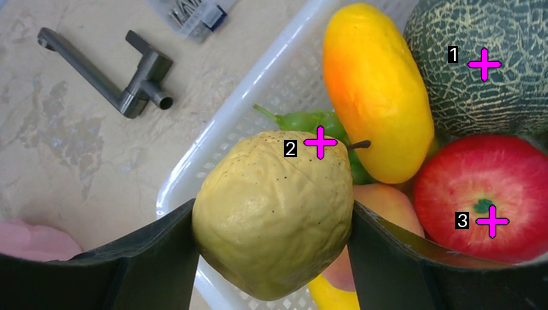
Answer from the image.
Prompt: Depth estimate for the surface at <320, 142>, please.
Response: 4.8 inches

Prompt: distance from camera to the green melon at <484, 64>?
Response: 5.7 inches

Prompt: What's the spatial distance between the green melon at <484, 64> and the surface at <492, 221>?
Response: 3.2 inches

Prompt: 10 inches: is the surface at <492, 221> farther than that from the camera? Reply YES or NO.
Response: NO

